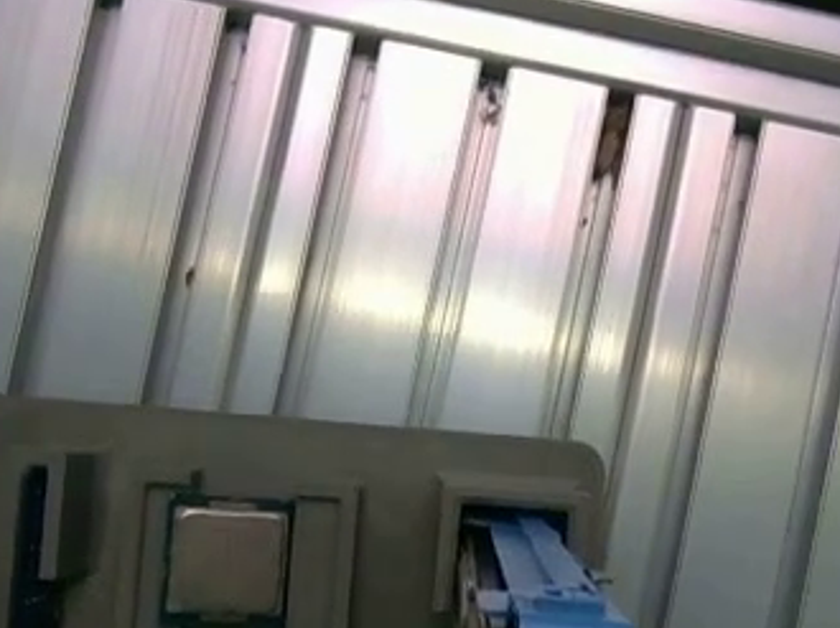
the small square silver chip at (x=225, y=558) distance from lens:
11.2 inches
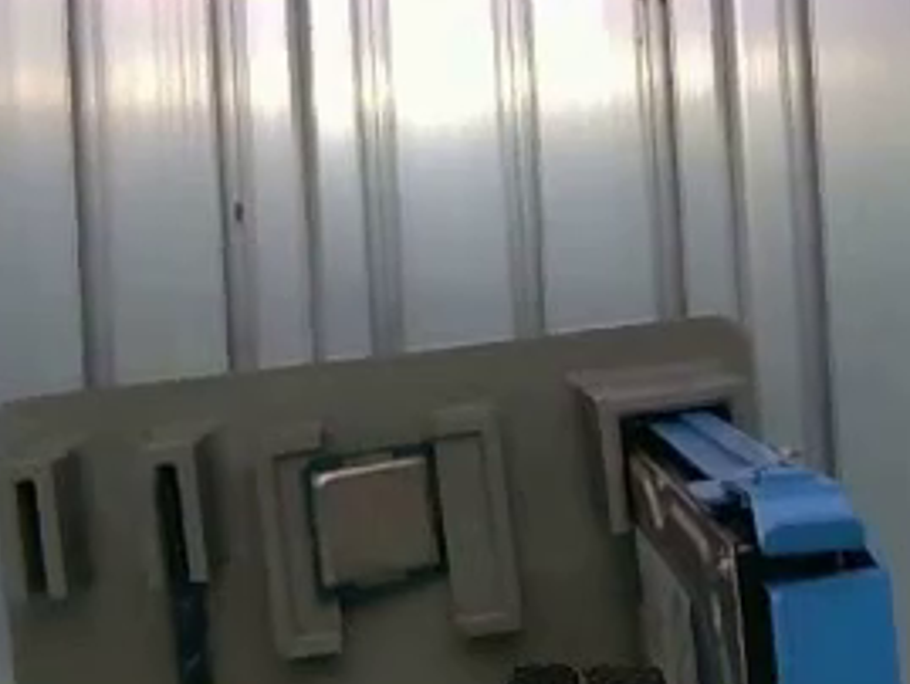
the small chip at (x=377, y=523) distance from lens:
14.0 inches
